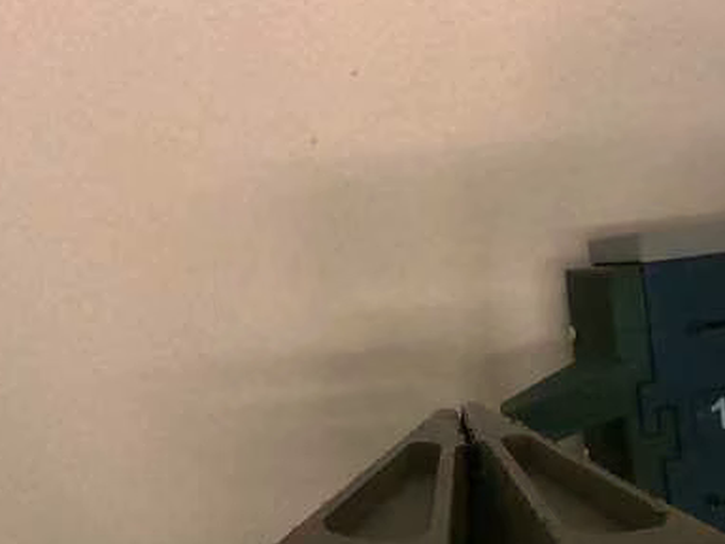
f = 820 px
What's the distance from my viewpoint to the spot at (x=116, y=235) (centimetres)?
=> approximately 34.5 centimetres
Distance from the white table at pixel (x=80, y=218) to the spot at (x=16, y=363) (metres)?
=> approximately 0.067 metres
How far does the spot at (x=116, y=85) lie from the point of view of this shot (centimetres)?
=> approximately 34.6 centimetres
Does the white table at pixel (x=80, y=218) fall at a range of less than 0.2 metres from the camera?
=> no
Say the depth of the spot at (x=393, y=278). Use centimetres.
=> approximately 33.9 centimetres
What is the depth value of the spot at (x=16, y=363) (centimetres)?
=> approximately 34.7 centimetres
